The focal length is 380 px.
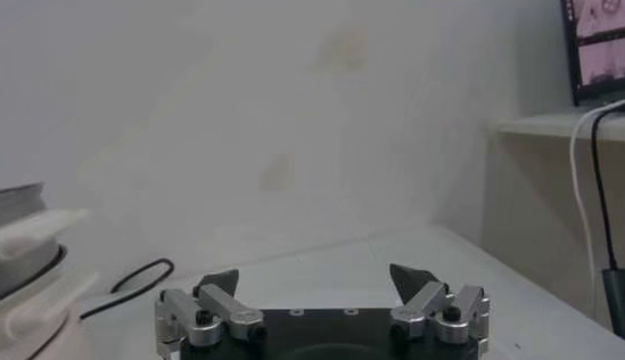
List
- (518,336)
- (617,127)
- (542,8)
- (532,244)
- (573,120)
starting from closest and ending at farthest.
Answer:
(518,336) < (617,127) < (573,120) < (542,8) < (532,244)

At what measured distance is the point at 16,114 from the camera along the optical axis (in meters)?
0.566

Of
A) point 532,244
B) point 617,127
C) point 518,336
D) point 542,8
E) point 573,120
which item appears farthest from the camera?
point 532,244

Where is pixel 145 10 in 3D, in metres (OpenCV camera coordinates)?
(-0.254, -0.256, 0.562)

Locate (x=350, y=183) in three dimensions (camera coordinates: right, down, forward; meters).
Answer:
(0.064, 0.007, 0.650)

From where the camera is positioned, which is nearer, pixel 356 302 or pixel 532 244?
pixel 356 302

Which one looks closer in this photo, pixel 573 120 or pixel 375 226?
pixel 573 120

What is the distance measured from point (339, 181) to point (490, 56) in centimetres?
33.0

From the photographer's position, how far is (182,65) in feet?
1.911

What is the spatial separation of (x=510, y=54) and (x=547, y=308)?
44.3 cm

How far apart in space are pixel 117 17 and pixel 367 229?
0.526 metres

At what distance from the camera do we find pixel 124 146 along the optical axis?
0.595 m

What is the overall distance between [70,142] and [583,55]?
80.5 centimetres

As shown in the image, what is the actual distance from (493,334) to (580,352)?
0.220ft

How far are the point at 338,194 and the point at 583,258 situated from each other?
506mm

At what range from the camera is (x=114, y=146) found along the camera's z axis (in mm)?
593

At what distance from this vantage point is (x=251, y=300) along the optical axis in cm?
51.2

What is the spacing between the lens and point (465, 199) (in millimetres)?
684

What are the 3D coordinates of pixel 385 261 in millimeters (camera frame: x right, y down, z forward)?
(108, 122, 563)

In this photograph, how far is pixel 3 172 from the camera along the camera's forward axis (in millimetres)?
581

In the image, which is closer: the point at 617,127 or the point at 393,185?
the point at 617,127

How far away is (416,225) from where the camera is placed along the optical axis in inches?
26.70

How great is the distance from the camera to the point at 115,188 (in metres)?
0.603
